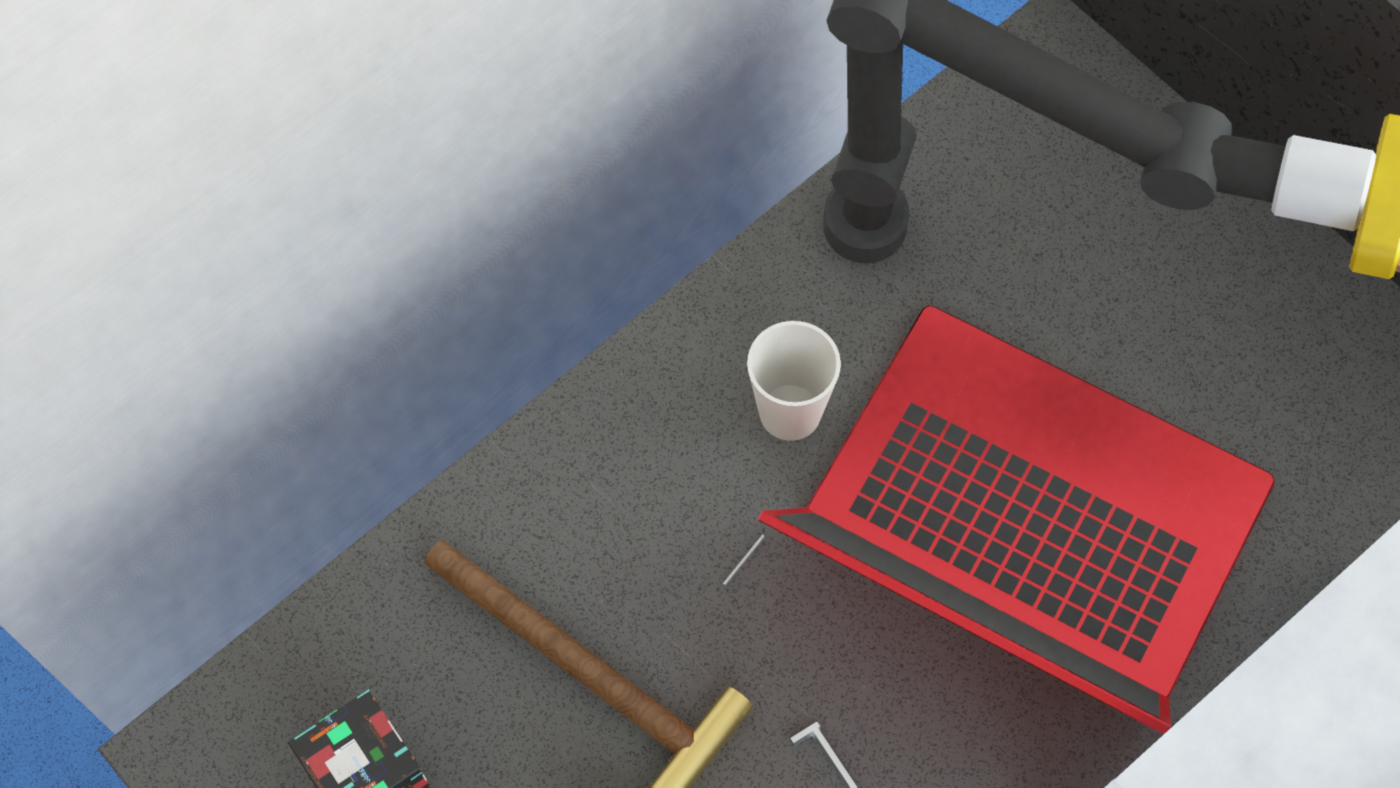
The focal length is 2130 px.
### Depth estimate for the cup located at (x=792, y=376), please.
1.79 meters

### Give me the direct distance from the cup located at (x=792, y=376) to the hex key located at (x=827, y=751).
0.32 meters

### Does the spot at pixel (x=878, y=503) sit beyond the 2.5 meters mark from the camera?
no

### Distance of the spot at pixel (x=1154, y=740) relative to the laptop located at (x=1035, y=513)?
0.21 meters

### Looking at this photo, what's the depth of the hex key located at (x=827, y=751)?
1.68 meters

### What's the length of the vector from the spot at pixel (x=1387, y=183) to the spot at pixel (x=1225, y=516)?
0.33 meters

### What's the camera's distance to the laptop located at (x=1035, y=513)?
1.75 meters

